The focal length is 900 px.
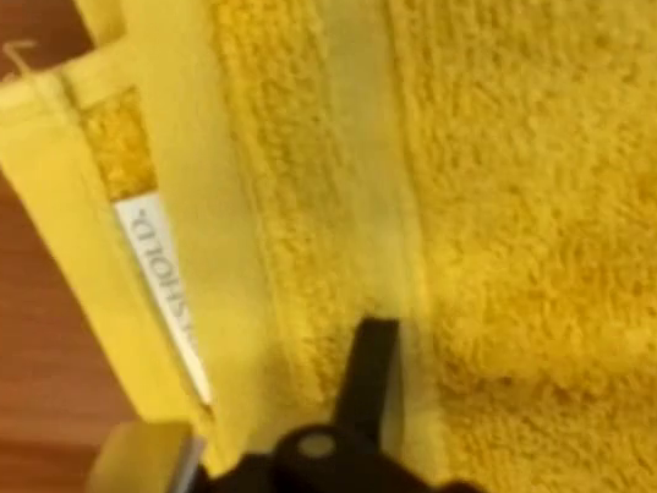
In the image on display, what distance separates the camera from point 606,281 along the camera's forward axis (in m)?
0.14

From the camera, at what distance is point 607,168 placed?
137 mm

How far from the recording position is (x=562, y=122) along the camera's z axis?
0.444 feet

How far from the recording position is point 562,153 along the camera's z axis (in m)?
0.14

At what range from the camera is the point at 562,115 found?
0.443ft

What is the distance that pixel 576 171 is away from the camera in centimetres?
13.8

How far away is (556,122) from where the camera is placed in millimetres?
135

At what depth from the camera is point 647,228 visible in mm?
138
